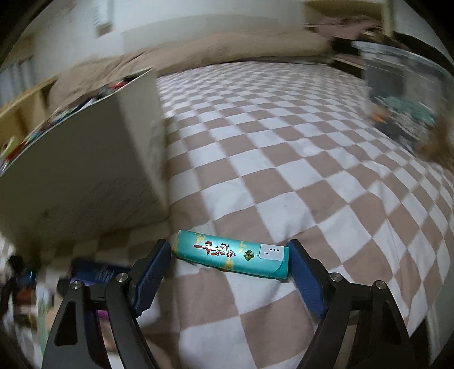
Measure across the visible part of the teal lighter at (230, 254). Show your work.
Real size ≈ 2.0 cm
Opposite edges: (228, 270), (233, 239)
Apparent size = √((233 − 228)² + (270 − 239)²) = 31 px
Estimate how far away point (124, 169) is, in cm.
10.1
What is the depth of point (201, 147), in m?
0.21
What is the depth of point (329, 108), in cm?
30.0
